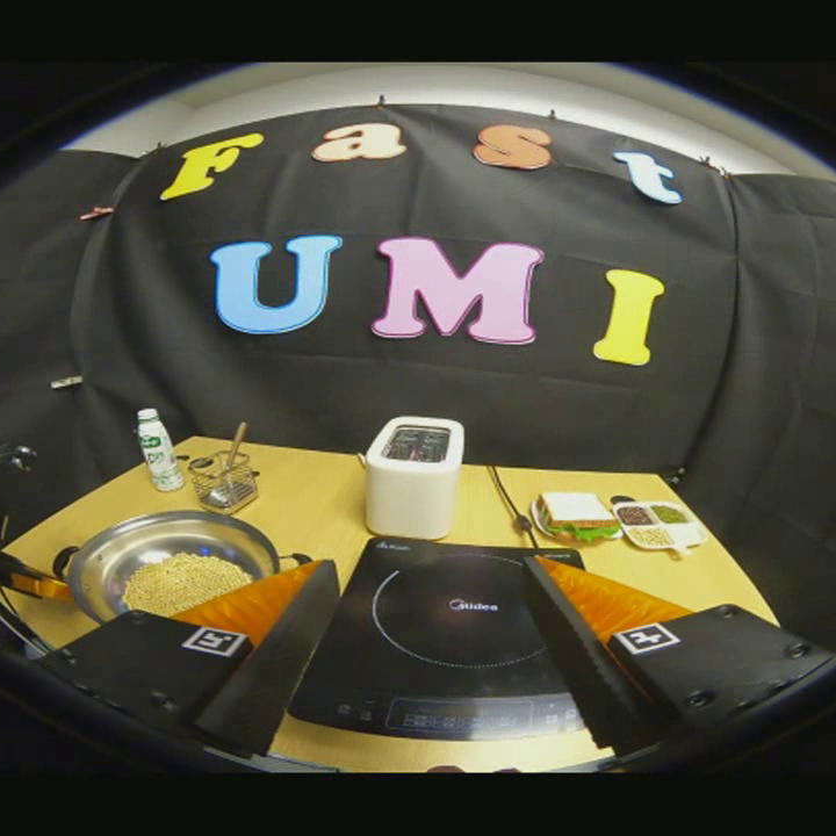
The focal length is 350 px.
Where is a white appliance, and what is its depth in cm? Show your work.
Position in the image: (413, 456)
Opposite edges: (367, 472), (458, 481)
Size in the image = √((458 − 367)² + (481 − 472)²) = 91 px
True size ≈ 11.2 cm
Depth = focal length × true size ÷ size in the image = 350 × 11.2 ÷ 91 = 43.1 cm
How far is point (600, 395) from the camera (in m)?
0.754
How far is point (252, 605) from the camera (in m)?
0.096
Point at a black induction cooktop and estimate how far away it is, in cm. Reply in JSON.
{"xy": [430, 669], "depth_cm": 23.2}
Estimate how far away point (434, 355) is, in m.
0.736
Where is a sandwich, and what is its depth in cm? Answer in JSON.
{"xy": [574, 514], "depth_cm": 46.2}
